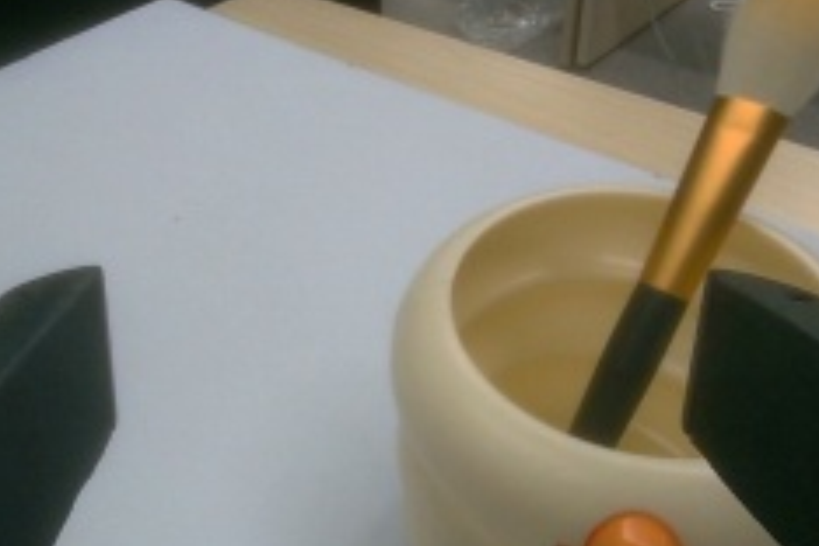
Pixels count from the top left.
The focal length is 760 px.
Is the gold ferrule too wide to fit in the gripper, which opens to 0.03 m?
no
Right or left: which way would the gold ferrule need to move to be horizontally centred in the frame?
left
